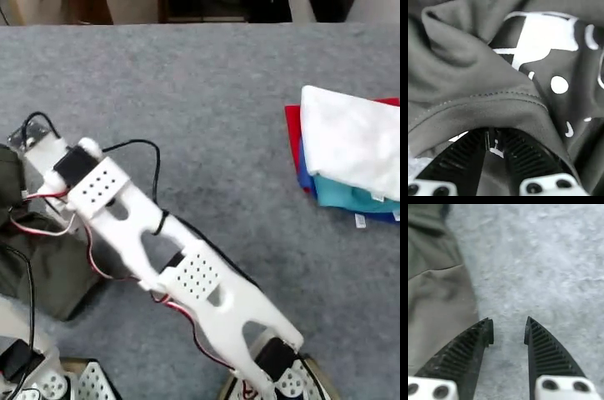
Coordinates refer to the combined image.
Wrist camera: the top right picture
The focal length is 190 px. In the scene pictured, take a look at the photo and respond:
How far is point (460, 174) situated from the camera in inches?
3.28

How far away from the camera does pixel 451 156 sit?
0.302 ft

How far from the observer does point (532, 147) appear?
98 mm

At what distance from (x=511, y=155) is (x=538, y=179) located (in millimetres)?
22

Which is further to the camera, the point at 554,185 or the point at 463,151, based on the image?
the point at 463,151

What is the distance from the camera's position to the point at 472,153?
96mm

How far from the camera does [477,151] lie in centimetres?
9.9

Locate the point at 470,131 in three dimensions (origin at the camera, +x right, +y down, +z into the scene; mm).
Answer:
(-22, 21, 113)

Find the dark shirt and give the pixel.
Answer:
[478,77]

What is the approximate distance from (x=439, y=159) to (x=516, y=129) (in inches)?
1.85

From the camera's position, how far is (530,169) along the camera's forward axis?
8.5 centimetres

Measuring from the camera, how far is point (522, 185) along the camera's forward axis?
7.3 centimetres

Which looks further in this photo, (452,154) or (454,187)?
(452,154)

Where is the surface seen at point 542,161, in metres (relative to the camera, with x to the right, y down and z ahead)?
(0.017, 0.030, 0.089)

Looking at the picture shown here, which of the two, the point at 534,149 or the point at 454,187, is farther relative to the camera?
the point at 534,149

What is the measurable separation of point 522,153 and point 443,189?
0.040 metres

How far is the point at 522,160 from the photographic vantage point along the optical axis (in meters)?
0.091
